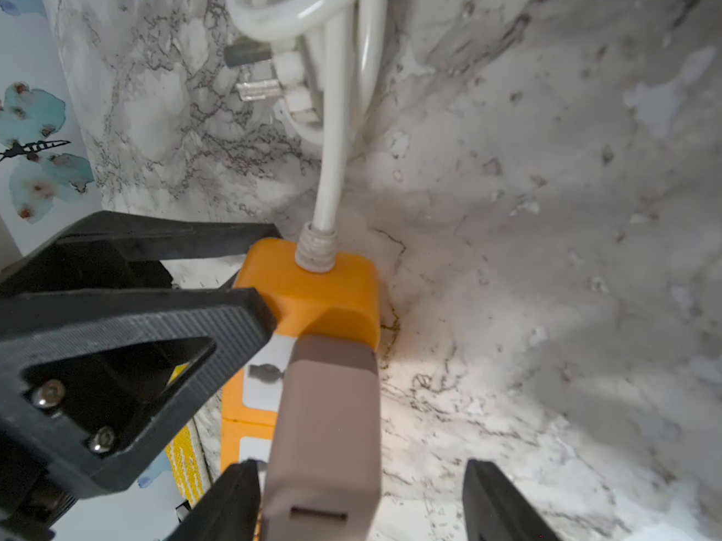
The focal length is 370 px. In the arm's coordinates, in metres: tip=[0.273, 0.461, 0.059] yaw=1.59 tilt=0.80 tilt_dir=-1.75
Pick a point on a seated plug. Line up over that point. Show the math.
Seated plug: pixel (324, 434)
Spot straight below the gripper: (352, 487)
Error right in the image ≈ -0.003 m
Error up in the image ≈ 0.018 m
Image right, in the arm's axes = (cos(yaw), sin(yaw)) = (cos(1.59), sin(1.59)) = (-0.019, 1.000)
Image up, in the arm's axes = (-sin(yaw), cos(yaw)) = (-1.000, -0.019)
Move = error right × image right + error up × image up = -0.003 × (-0.019, 1.000) + 0.018 × (-1.000, -0.019) = (-0.018, -0.003) m
Goal = tip + move = (0.273, 0.461) + (-0.018, -0.003) = (0.255, 0.458) m
Length of the move = √((-0.018)² + (-0.003)²) = 0.018 m
Lined up before the move (within 0.02 m)? 0.018 < 0.02, so yes
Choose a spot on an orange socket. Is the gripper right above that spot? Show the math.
Orange socket: pixel (311, 292)
Spot straight below the gripper: (352, 487)
Error right in the image ≈ -0.030 m
Error up in the image ≈ 0.039 m
Image right, in the arm's axes = (cos(yaw), sin(yaw)) = (cos(1.59), sin(1.59)) = (-0.019, 1.000)
Image up, in the arm's axes = (-sin(yaw), cos(yaw)) = (-1.000, -0.019)
Move = error right × image right + error up × image up = -0.030 × (-0.019, 1.000) + 0.039 × (-1.000, -0.019) = (-0.038, -0.031) m
Goal = tip + move = (0.273, 0.461) + (-0.038, -0.031) = (0.235, 0.430) m
Length of the move = √((-0.038)² + (-0.031)²) = 0.049 m
Lined up (within 0.02 m)? 0.049 ≥ 0.02, so no
